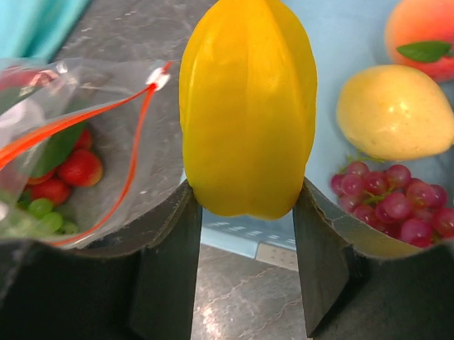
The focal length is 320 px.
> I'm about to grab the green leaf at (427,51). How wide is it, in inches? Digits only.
0.6
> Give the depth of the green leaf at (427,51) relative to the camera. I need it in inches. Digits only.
10.0
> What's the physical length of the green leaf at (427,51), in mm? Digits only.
41
